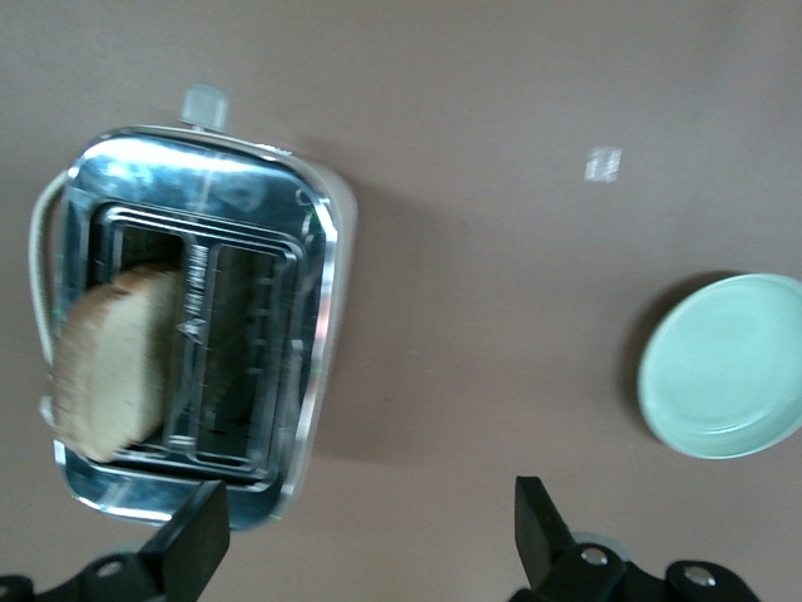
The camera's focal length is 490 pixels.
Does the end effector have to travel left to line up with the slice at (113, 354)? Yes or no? yes
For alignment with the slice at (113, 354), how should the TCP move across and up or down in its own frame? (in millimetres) 143 millimetres left, 29 millimetres up
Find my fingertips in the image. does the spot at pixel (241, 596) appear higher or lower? lower
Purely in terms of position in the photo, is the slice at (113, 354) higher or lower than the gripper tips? higher
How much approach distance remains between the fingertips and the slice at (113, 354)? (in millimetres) 92 millimetres
